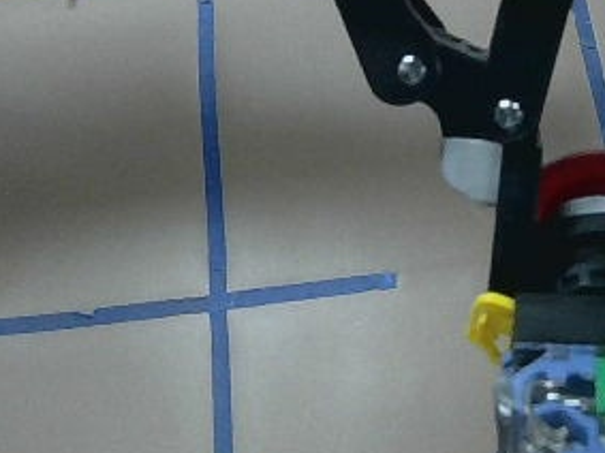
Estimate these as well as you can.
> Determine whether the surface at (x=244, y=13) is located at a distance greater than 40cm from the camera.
yes
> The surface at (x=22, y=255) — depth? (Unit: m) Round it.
The surface at (x=22, y=255) sits about 0.61m away.
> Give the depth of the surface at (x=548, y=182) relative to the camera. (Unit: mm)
Looks like 197mm.
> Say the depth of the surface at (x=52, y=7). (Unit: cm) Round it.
68cm.
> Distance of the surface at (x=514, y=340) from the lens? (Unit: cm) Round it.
Looks like 17cm.
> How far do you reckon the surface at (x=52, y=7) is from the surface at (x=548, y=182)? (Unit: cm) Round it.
It's about 54cm.
